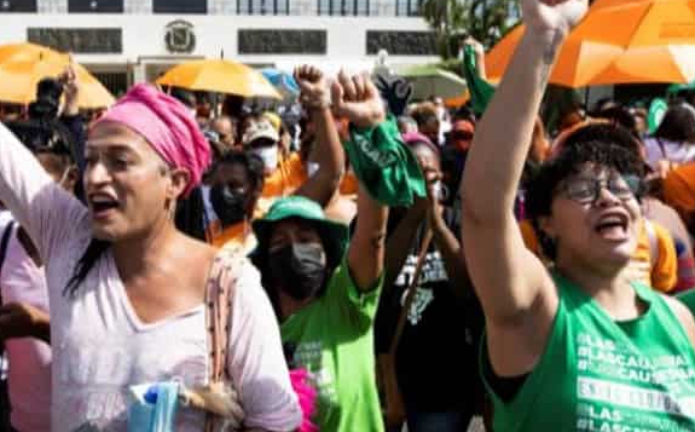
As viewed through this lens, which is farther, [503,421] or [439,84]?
[439,84]

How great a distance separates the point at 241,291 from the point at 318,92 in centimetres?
91

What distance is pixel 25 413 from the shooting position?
2951 millimetres

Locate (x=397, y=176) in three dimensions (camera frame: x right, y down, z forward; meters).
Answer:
(0.13, -0.11, 2.21)

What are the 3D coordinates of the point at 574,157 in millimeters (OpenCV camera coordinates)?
(544, -141, 2081)

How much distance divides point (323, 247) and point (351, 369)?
41cm

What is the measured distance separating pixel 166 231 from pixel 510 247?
0.75 metres

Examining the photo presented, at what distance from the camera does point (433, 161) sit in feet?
12.6

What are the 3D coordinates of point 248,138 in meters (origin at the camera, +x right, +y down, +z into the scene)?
(-0.78, -0.61, 6.55)

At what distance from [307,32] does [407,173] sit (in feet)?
153

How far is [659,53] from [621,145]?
540 centimetres

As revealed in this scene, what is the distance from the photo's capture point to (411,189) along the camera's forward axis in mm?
2253

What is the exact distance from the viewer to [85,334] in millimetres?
1720

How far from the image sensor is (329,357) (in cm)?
268

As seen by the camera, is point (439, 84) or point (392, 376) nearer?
point (392, 376)

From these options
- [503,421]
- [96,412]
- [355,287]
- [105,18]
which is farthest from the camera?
[105,18]

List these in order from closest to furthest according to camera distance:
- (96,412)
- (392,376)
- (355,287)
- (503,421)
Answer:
(96,412), (503,421), (355,287), (392,376)

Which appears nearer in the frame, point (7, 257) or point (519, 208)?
point (7, 257)

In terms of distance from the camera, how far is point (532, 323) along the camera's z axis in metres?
1.91

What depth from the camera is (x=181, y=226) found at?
2627 millimetres

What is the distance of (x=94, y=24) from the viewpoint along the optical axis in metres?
43.9

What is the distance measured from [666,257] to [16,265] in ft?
8.41

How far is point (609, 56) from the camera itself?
6.96 meters
